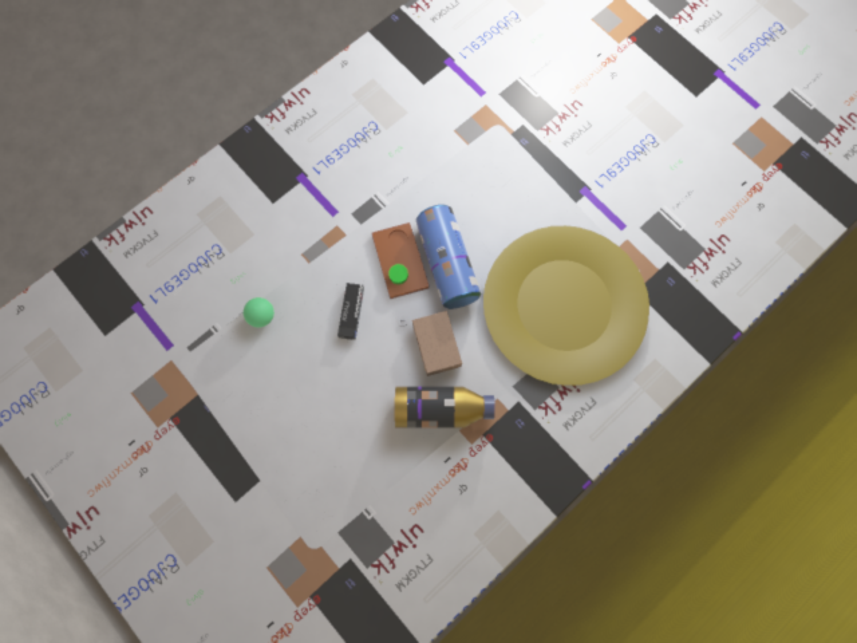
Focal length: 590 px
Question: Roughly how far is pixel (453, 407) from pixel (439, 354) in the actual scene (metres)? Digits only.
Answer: 0.08

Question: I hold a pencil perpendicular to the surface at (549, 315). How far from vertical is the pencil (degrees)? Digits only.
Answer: 0

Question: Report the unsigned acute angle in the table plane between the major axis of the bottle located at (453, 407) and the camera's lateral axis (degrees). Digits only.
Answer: 0

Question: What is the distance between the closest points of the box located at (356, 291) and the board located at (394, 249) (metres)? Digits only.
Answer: 0.03

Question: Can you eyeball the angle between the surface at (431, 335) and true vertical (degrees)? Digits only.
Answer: 90

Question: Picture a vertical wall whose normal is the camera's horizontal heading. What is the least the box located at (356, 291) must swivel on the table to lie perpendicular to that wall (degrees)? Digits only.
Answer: 8

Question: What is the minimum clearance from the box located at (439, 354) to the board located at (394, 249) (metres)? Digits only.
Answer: 0.04

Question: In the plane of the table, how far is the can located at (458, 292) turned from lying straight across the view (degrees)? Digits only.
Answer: 73

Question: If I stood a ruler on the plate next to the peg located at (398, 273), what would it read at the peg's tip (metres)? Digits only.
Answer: 0.01

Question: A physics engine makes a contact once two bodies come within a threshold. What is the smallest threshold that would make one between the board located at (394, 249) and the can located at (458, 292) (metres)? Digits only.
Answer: 0.01

